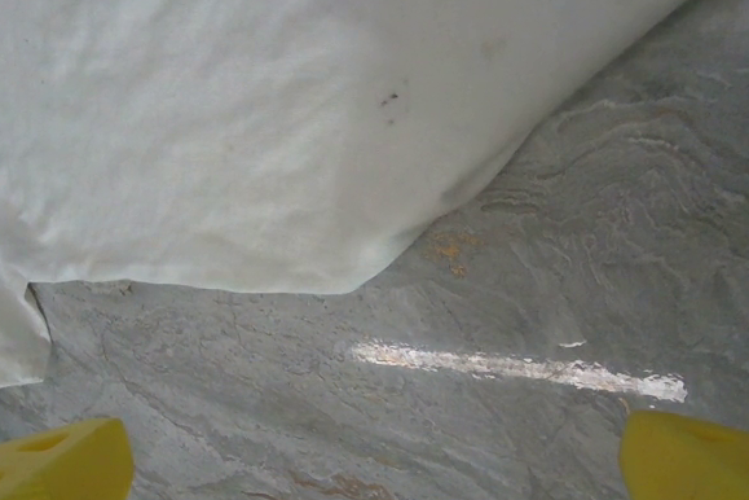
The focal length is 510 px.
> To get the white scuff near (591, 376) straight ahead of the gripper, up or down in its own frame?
Go down.
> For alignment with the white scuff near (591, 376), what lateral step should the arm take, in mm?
It's 65 millimetres to the right.
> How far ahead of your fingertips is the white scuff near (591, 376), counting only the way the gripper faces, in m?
Something like 0.050 metres.
